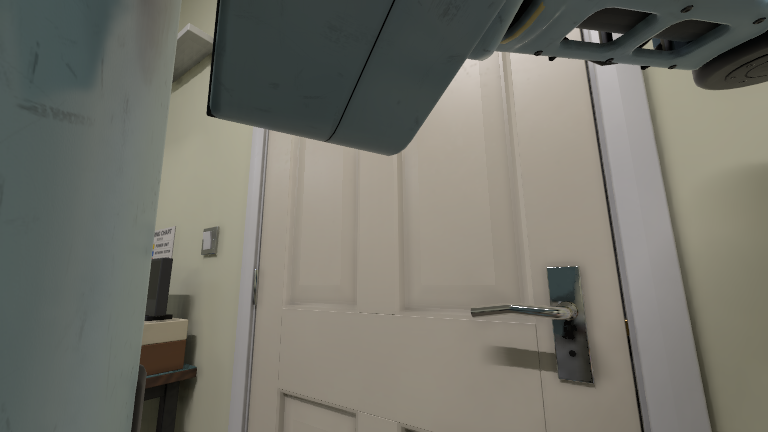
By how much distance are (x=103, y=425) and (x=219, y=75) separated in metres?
0.15

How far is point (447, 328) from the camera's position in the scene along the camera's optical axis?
536mm

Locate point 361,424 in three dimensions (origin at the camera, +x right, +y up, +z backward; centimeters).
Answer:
(-4.2, -39.1, -60.1)

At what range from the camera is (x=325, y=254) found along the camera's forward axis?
73.2 centimetres

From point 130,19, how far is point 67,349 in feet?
0.33

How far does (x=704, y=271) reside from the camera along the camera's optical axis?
0.37 metres

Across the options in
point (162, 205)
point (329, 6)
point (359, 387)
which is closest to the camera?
point (329, 6)

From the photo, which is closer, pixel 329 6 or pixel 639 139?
pixel 329 6

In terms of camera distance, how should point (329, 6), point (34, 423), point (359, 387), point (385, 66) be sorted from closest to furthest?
point (34, 423), point (329, 6), point (385, 66), point (359, 387)

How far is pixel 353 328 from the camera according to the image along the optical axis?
64.8 centimetres

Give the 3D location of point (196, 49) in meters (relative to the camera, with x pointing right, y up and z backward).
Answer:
(-0.728, 0.646, -1.245)

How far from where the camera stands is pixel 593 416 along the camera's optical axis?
0.41m

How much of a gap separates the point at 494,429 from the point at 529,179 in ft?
1.24

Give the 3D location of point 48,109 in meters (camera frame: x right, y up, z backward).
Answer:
(-0.065, 0.021, -0.062)

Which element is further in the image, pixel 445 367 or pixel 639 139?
pixel 445 367

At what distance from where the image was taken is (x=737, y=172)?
36.8cm

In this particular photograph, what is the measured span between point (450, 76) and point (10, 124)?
147 millimetres

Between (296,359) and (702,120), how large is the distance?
0.81 metres

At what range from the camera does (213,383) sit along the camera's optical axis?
35.11 inches

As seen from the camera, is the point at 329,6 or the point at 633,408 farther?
the point at 633,408

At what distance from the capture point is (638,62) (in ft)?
0.83

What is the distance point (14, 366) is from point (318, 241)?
2.290 feet

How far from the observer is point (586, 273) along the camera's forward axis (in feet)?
1.43
